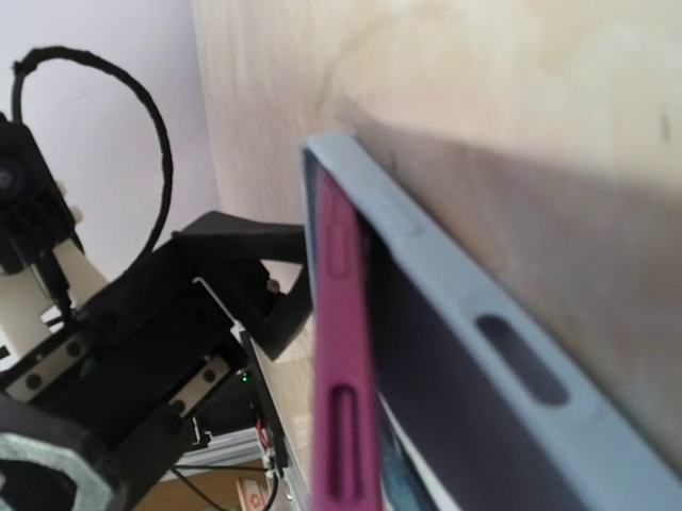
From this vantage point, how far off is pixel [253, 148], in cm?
32.2 cm

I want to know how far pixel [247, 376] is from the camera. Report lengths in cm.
57.4 cm

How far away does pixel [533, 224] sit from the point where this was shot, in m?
0.076 m

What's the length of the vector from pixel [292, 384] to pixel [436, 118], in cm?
28.9 cm

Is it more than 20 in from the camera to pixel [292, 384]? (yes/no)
no

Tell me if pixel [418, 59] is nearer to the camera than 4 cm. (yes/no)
no

